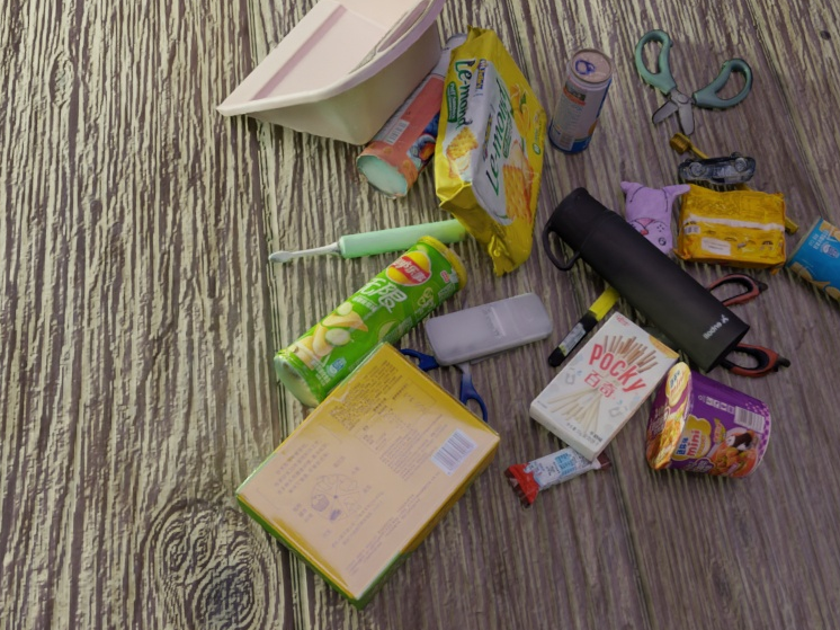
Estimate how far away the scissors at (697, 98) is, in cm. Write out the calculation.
Edges: (633, 51), (749, 93)
Actual size across the line of sight ≈ 15.7 cm
Apparent size = √((749 − 633)² + (93 − 51)²) = 123 px
Focal length ≈ 1030 px
Depth = focal length × actual size ÷ apparent size = 1030 × 15.7 ÷ 123 = 131.5 cm
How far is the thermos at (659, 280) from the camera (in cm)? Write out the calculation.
Edges: (550, 214), (731, 352)
Actual size across the line of sight ≈ 24.9 cm
Apparent size = √((731 − 550)² + (352 − 214)²) = 228 px
Depth = focal length × actual size ÷ apparent size = 1030 × 24.9 ÷ 228 = 112.5 cm
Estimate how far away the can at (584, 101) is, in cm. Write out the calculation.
Edges: (597, 49), (564, 152)
Actual size across the line of sight ≈ 12.6 cm
Apparent size = √((597 − 564)² + (152 − 49)²) = 108 px
Depth = focal length × actual size ÷ apparent size = 1030 × 12.6 ÷ 108 = 120.2 cm
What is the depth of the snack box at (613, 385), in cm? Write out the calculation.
Edges: (647, 331), (557, 437)
Actual size across the line of sight ≈ 14.5 cm
Apparent size = √((647 − 557)² + (437 − 331)²) = 139 px
Depth = focal length × actual size ÷ apparent size = 1030 × 14.5 ÷ 139 = 107.4 cm
